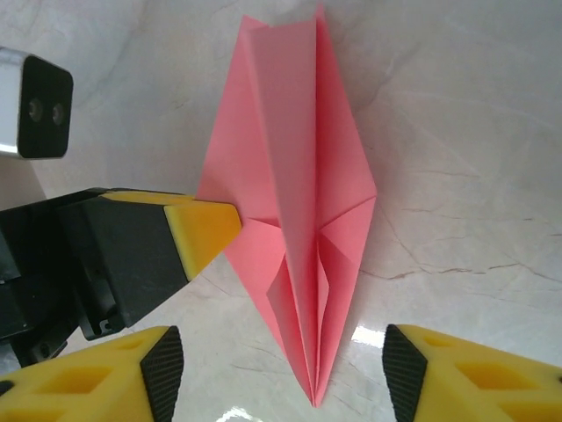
Q: Compute the distance along the gripper's forward axis from the finger tips to the paper at pixel (x=285, y=160).
A: Roughly 65 mm.
Q: aim check on the paper at pixel (x=285, y=160), tolerance 20 mm
A: No.
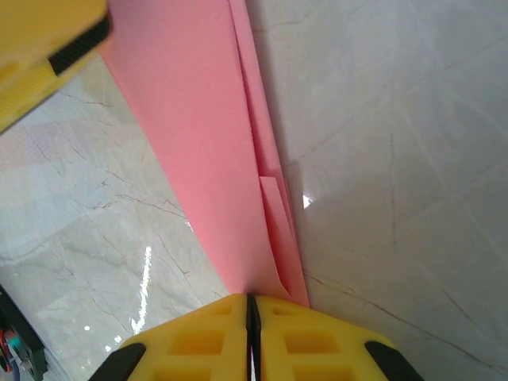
Q: Compute the distance along the gripper's forward axis from the finger tips to the pink paper sheet at pixel (x=171, y=57).
A: Roughly 18 mm.
Q: aim check on the pink paper sheet at pixel (x=171, y=57), tolerance 40 mm
A: No.
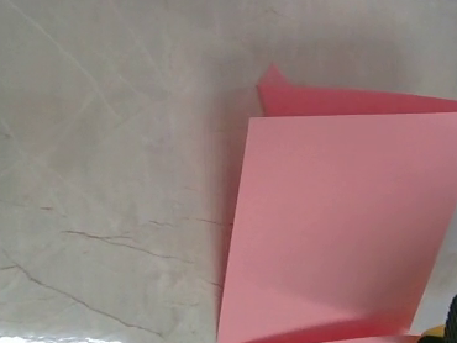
Q: Compute the distance along the gripper's forward axis from the finger tips to the paper at pixel (x=355, y=174).
A: Roughly 75 mm.
Q: aim check on the paper at pixel (x=355, y=174), tolerance 25 mm
A: No.
